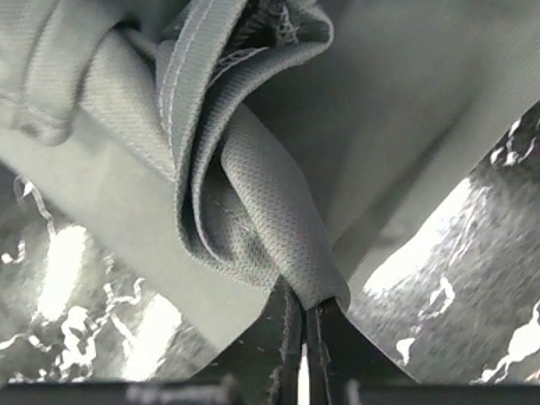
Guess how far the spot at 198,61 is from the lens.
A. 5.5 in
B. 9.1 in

A

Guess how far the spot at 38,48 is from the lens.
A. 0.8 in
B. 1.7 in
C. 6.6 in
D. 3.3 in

C

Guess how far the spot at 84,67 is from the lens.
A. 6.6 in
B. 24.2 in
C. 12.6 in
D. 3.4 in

A

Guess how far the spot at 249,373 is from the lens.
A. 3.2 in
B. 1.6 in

A

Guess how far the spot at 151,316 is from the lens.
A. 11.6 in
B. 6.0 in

A

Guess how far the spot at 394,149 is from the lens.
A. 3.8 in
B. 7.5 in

B

